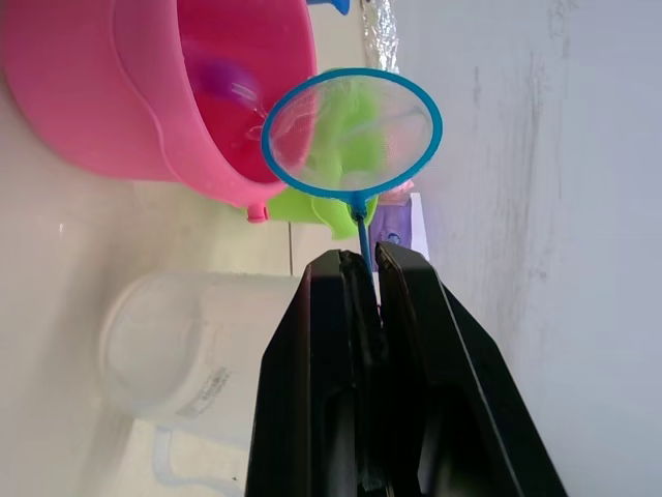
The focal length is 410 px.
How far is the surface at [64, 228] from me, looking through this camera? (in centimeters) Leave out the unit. 17.5
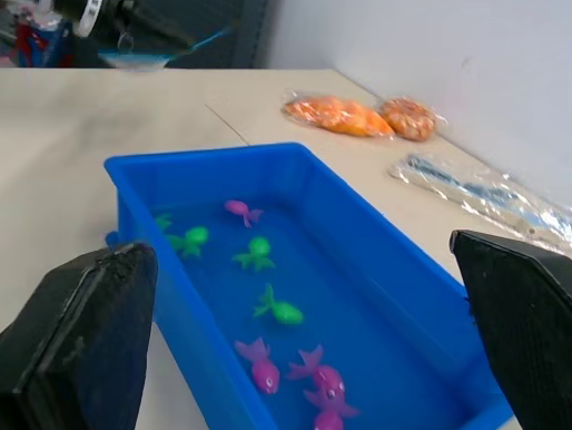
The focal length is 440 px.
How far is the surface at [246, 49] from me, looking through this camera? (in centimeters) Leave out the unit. 102.4
